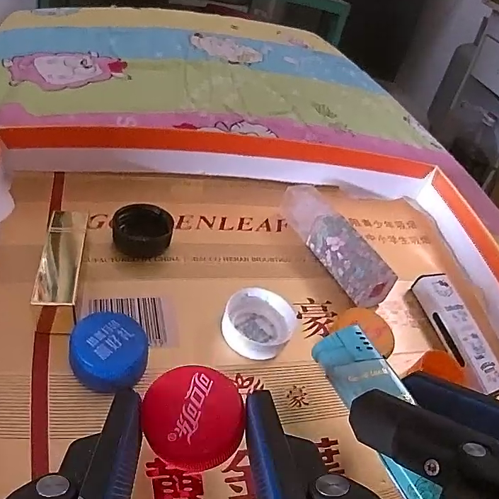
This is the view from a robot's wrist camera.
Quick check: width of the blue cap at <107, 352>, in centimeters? Maybe 2.9 cm.
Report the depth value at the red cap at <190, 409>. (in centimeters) Depth: 11.6 cm.
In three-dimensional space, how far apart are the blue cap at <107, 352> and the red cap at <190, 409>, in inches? 1.9 in or so.
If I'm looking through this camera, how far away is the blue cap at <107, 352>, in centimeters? Roughly 15.4 cm.
